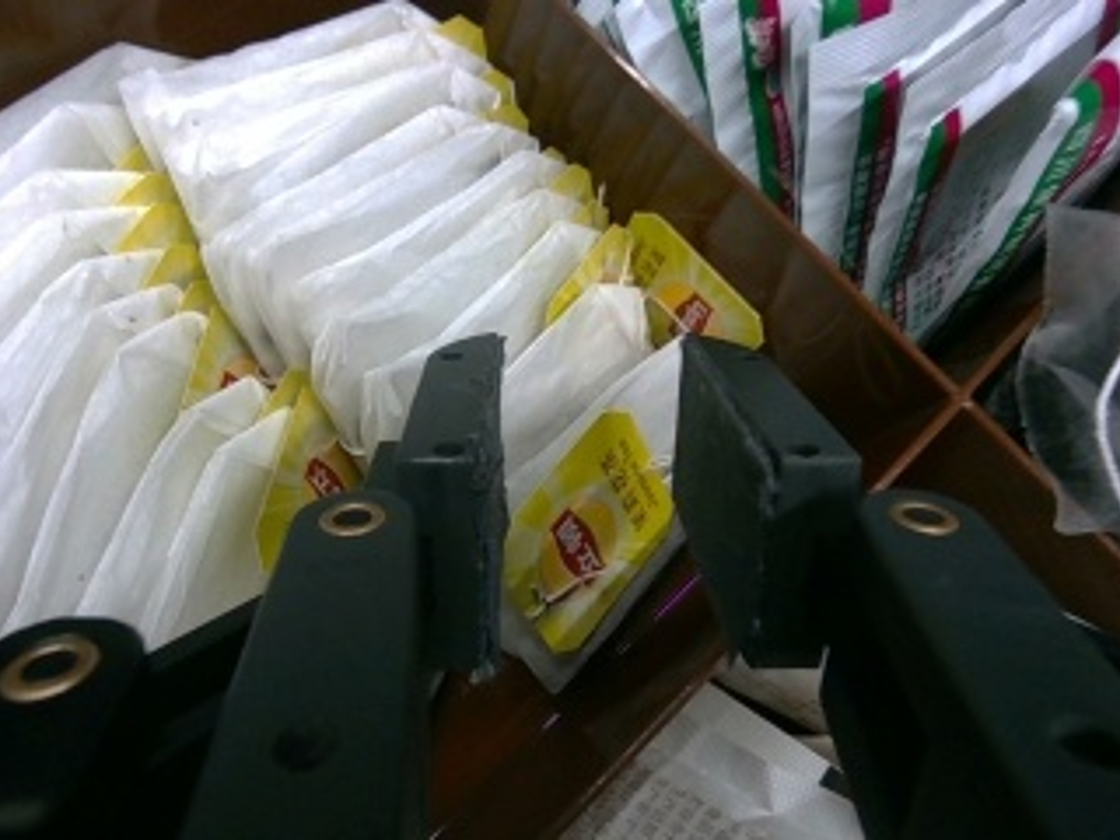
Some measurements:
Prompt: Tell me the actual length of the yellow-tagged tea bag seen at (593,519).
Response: Roughly 3.0 centimeters at its longest.

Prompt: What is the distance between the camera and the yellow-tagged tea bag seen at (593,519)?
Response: Maybe 11.2 centimeters.

